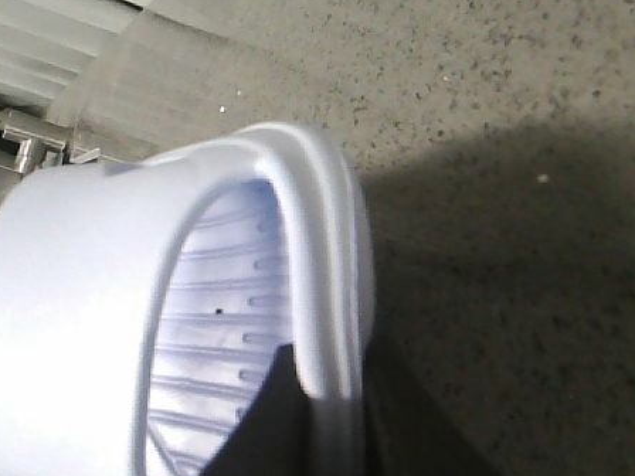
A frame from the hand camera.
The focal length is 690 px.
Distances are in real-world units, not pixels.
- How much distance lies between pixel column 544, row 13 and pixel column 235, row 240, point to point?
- 0.120 m
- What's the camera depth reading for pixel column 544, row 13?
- 0.210 m
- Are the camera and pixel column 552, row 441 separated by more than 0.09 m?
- yes
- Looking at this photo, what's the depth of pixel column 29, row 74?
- 1.326 m
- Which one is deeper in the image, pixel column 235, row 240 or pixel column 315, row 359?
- pixel column 235, row 240
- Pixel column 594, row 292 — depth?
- 0.168 m
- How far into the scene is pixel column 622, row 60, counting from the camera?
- 0.179 m
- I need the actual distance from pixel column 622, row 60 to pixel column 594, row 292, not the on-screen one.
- 0.062 m
